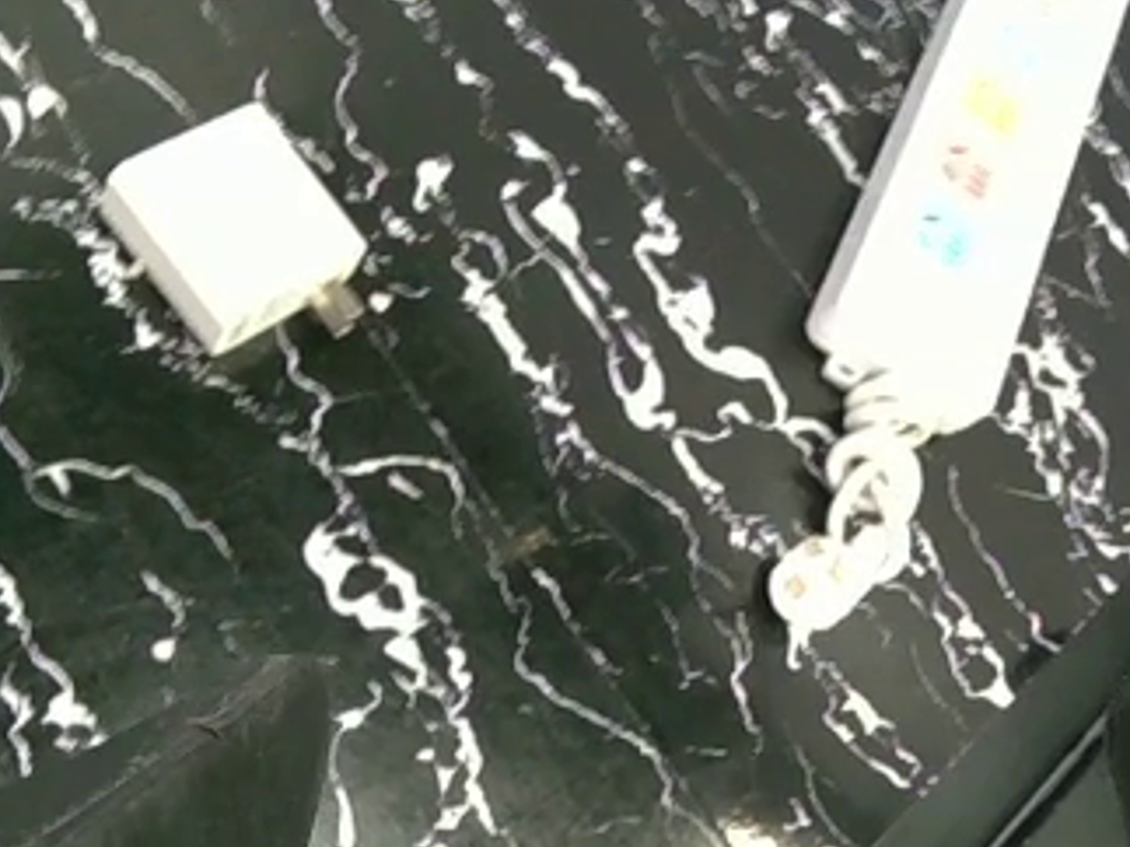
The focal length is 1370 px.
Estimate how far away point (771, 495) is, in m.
0.518
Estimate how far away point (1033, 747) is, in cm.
55.2
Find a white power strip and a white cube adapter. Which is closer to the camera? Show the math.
White power strip: pixel (928, 288), depth ≈ 55.0 cm
White cube adapter: pixel (222, 208), depth ≈ 40.8 cm
Depths: 40.8 < 55.0
Answer: white cube adapter
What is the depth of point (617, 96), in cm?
53.6
